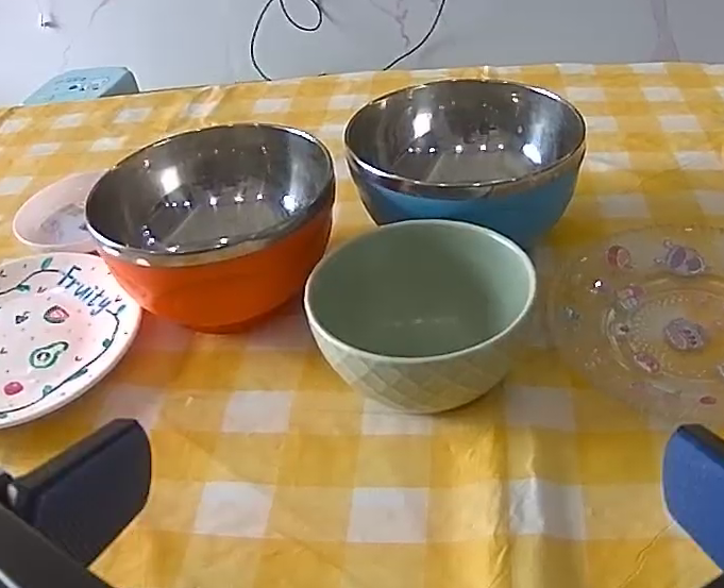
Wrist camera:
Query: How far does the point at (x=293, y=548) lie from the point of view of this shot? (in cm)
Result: Roughly 29.2 cm.
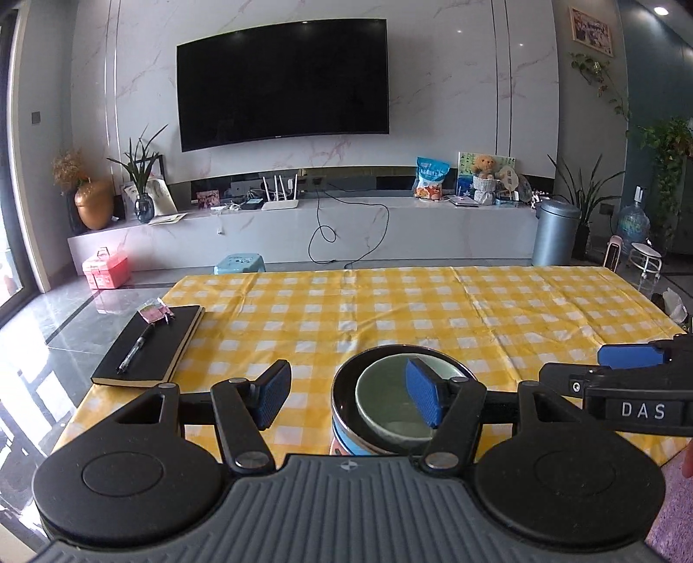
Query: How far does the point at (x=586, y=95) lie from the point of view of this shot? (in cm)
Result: Roughly 147.1 cm.
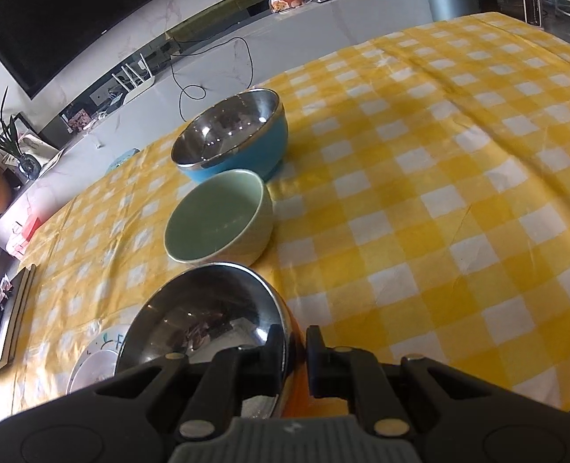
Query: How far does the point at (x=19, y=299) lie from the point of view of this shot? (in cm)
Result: Roughly 43.5 cm.
